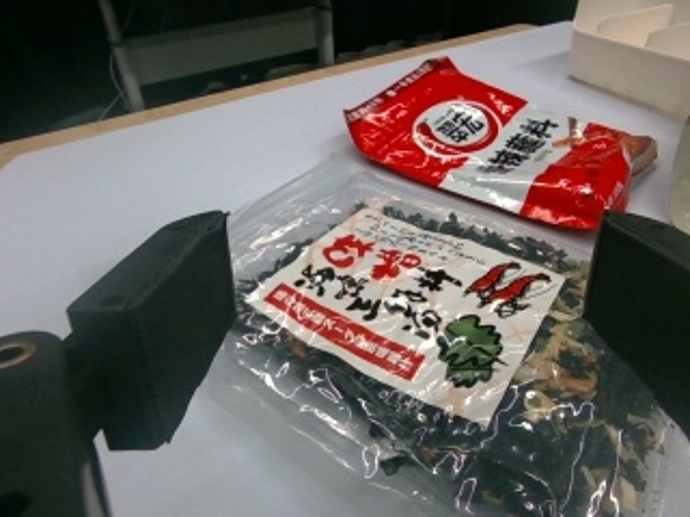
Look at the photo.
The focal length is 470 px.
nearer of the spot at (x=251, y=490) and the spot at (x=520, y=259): The spot at (x=251, y=490).
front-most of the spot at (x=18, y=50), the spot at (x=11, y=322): The spot at (x=11, y=322).
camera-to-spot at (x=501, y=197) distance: 11.8 in.
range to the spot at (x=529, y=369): 6.9 in.
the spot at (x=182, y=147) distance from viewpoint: 15.0 in.
